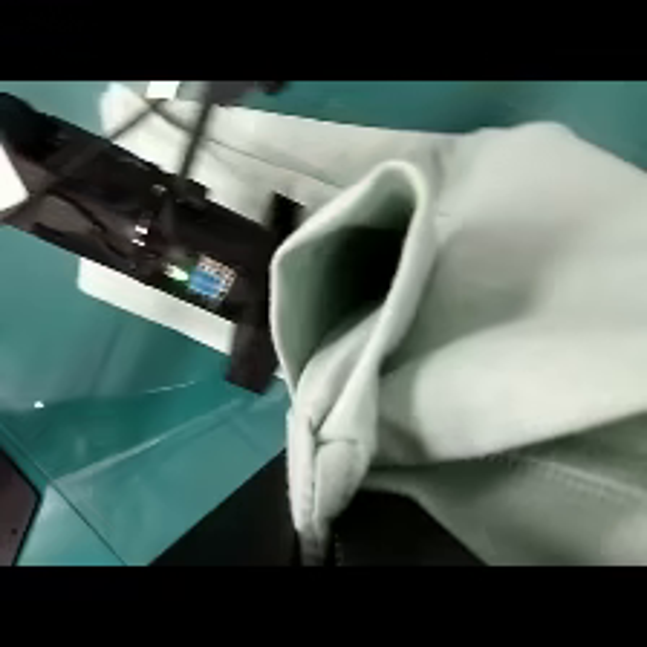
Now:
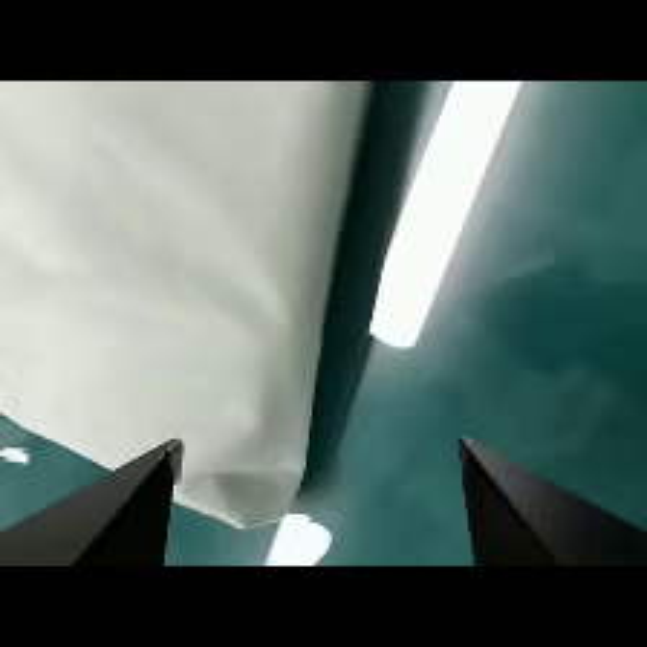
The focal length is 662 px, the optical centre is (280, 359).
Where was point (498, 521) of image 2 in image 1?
on the gripper
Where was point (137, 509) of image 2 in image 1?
on the gripper
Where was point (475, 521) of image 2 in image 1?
on the gripper
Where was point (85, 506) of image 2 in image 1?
on the gripper
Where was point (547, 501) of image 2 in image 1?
on the gripper
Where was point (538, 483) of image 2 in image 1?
on the gripper
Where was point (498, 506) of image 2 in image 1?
on the gripper
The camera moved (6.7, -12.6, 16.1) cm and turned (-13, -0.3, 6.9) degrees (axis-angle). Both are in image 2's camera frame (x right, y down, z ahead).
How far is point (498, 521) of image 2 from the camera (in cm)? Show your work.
Same point in image 1: it moves with the camera, so can't triangulate
Depth by eye ≈ 14.3 cm
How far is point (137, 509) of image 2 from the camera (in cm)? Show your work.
Same point in image 1: it moves with the camera, so can't triangulate
Depth by eye ≈ 13.9 cm
